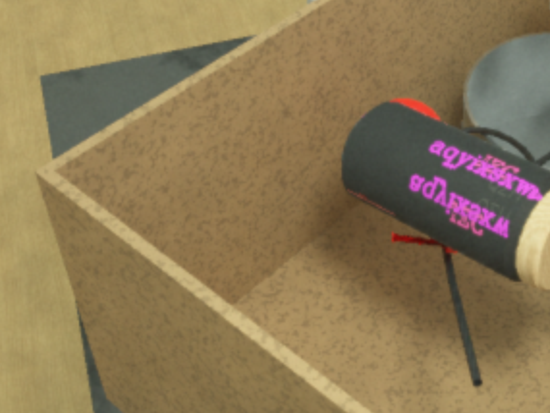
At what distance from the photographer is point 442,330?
78.4 cm

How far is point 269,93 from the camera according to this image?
2.349 feet

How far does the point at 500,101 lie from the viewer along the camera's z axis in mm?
901

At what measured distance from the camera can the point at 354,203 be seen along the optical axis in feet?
2.859

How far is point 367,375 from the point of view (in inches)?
30.11

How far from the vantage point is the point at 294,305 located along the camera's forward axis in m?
0.812

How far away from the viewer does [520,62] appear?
87.9cm

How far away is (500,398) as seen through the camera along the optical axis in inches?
29.14

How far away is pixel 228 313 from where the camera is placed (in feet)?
1.769
